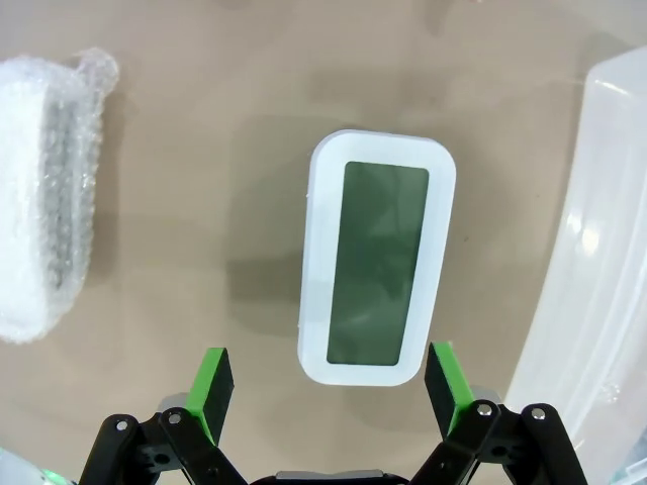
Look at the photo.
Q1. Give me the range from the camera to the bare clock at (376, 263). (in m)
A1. Its depth is about 0.179 m.

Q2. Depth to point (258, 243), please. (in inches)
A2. It's about 8.7 in away.

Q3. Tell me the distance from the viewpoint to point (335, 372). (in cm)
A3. It's about 19.7 cm away.

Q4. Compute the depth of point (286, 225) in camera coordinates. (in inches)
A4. The depth is 8.6 in.

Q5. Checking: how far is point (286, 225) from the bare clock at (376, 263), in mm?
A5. I get 66 mm.

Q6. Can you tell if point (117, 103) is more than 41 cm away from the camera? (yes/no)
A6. no

